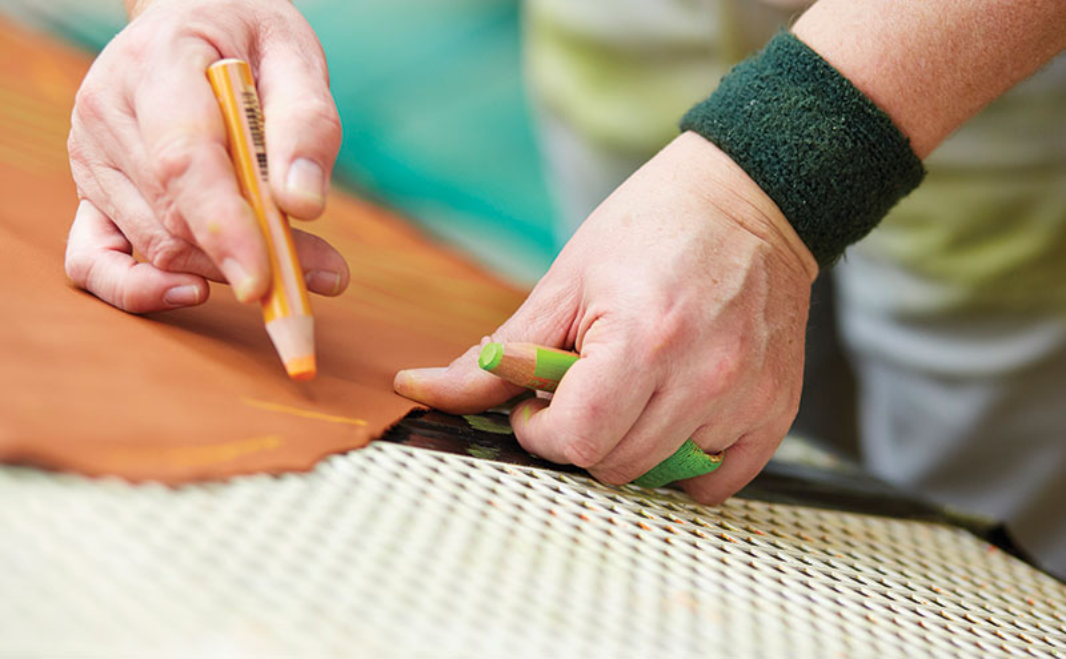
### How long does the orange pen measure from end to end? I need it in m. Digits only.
0.099

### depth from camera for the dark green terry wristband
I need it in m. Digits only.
0.447

